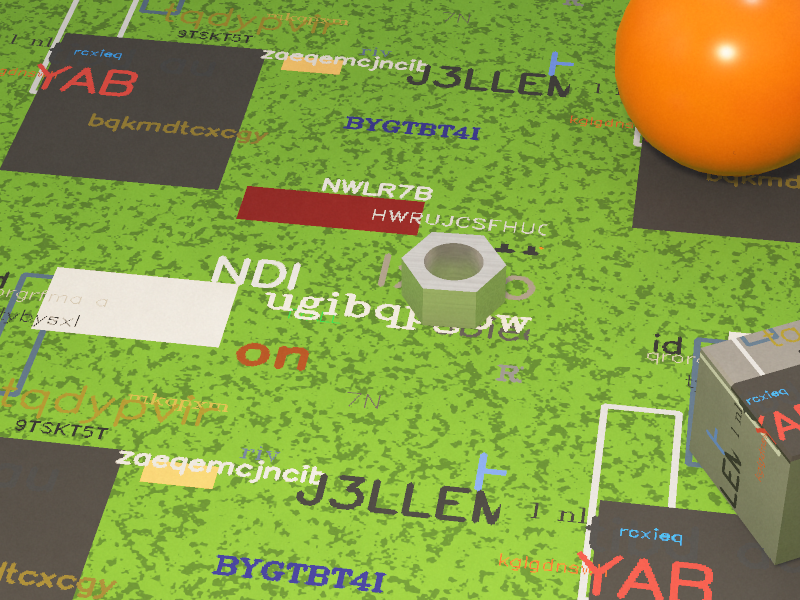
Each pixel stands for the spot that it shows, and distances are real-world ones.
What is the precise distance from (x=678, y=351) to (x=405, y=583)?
11.6 cm

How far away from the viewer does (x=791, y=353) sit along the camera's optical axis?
56.8 centimetres

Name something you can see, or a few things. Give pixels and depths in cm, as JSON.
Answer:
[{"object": "nut", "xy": [453, 280], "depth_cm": 62.7}]

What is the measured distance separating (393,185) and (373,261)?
0.123 ft

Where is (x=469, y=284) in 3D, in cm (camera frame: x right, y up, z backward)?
(1.9, 0.4, -62.6)

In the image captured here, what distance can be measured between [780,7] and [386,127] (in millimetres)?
132

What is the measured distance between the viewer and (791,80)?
0.645 meters

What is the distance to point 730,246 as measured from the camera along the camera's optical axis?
66.1 cm

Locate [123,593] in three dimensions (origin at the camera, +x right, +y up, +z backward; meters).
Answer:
(-0.068, -0.072, -0.555)

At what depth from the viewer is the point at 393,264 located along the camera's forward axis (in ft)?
2.148

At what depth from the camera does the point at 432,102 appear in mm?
718

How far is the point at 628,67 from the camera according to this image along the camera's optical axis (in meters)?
0.665

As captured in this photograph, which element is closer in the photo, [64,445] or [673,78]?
[64,445]

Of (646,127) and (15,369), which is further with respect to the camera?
(646,127)

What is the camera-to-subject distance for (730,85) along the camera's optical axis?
644 mm

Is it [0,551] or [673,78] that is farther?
[673,78]

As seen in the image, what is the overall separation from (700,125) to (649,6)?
3.9 centimetres

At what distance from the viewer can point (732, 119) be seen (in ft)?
2.129
